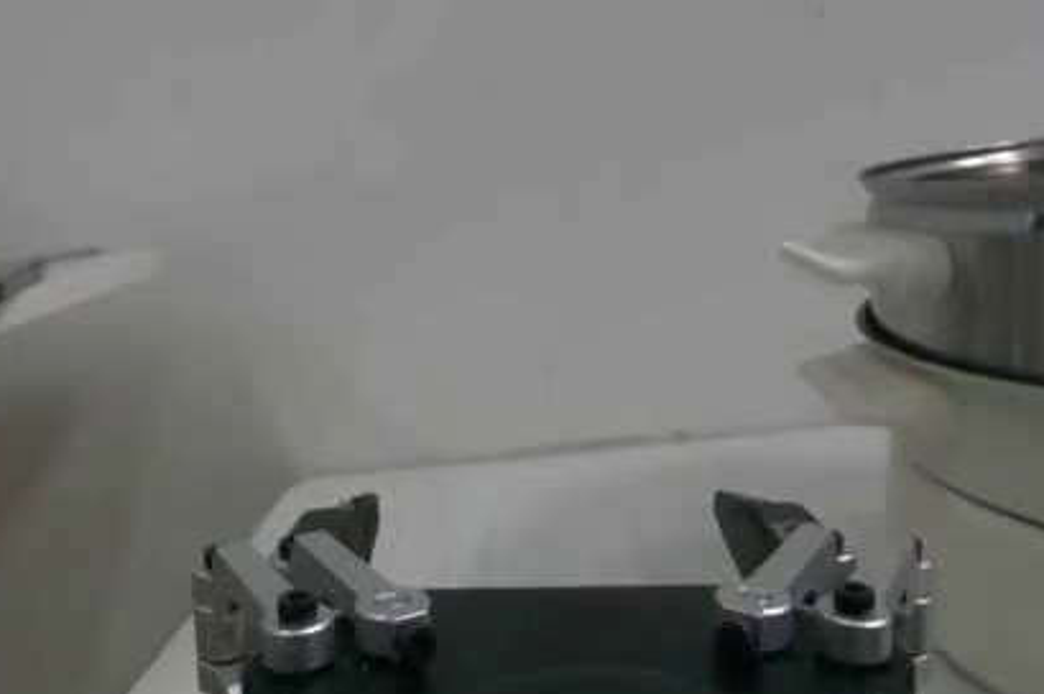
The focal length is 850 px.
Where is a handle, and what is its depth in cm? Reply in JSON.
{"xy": [897, 264], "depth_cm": 32.5}
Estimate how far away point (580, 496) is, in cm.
61.1
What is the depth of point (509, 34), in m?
0.653
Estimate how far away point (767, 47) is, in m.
0.640
